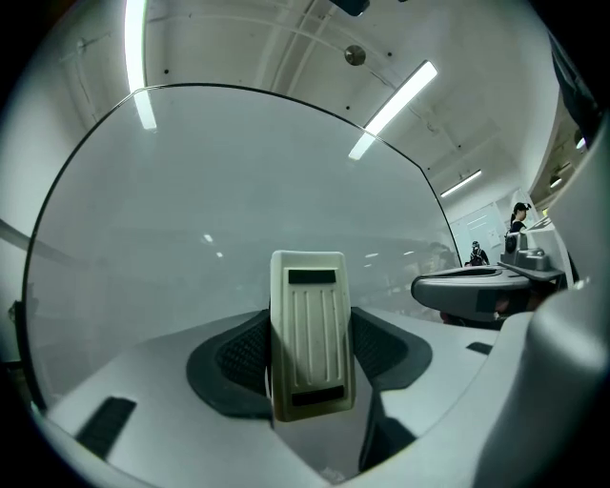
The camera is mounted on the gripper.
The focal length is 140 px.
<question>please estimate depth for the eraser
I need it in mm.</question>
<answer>78mm.</answer>
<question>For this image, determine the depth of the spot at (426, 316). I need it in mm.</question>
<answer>Maybe 230mm.</answer>
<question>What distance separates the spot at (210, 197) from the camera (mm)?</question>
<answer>Estimated at 148mm.</answer>
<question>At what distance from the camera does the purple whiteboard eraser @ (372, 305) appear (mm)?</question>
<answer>I don't see a purple whiteboard eraser.</answer>
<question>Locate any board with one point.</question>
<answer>(219, 210)</answer>
